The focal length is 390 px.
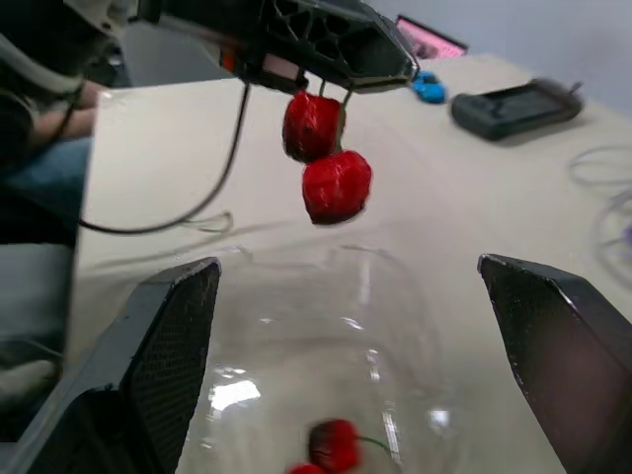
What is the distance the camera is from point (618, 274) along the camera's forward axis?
0.340m

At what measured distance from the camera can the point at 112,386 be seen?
0.183 feet

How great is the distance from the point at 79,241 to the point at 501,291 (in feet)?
1.201

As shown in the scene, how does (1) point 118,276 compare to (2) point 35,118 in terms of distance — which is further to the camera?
(1) point 118,276

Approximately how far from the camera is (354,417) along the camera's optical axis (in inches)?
9.32

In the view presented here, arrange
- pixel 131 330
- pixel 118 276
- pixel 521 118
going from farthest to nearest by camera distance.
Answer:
pixel 521 118
pixel 118 276
pixel 131 330

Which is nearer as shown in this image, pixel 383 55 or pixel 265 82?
pixel 383 55

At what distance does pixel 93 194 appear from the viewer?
400 millimetres

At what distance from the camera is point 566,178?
46.2 cm

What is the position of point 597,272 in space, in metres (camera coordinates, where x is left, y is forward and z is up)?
(-0.252, 0.341, -0.031)

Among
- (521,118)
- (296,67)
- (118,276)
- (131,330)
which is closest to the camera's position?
(131,330)

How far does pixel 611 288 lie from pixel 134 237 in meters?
0.423

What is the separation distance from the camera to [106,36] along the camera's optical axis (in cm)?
22.5

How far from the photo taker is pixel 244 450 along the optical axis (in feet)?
0.726

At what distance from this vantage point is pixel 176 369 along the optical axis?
0.072 meters

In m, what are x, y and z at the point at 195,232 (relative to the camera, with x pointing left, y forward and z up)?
(0.114, 0.361, 0.005)

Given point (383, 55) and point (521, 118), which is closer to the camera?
point (383, 55)

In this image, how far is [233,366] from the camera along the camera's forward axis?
261 mm

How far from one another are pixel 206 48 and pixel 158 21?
0.073ft

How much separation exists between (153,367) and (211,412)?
199 mm

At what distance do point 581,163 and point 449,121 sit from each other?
7.04 inches

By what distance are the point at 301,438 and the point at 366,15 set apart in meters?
0.218

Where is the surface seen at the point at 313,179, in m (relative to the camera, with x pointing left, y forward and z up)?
(0.001, 0.136, 0.021)
